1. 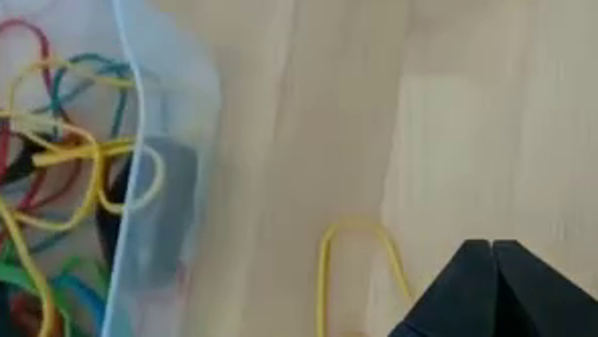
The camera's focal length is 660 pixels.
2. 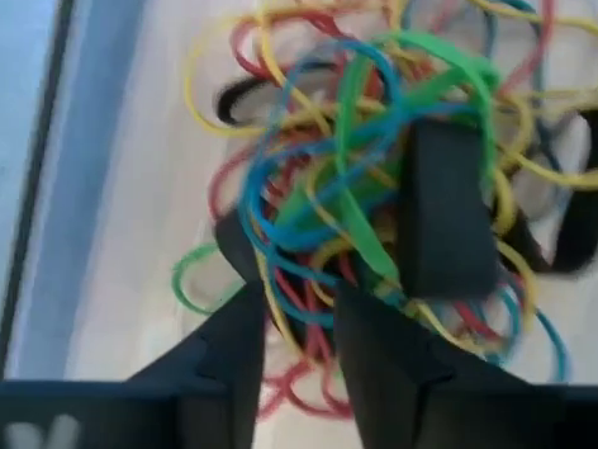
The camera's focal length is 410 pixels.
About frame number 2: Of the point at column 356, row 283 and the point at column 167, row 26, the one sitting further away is the point at column 167, row 26.
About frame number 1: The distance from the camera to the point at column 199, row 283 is 26.3 cm.
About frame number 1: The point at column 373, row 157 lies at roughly 24.4 cm from the camera.
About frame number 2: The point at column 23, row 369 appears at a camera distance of 17.2 cm.
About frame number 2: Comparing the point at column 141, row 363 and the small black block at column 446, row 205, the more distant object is the point at column 141, row 363.
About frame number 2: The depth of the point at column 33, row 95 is 15.7 cm.
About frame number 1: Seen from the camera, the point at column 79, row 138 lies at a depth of 26.9 cm.
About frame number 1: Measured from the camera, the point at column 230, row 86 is 26.6 cm away.
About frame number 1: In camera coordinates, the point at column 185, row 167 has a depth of 25.0 cm.
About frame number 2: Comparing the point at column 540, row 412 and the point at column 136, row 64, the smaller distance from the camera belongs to the point at column 540, row 412.
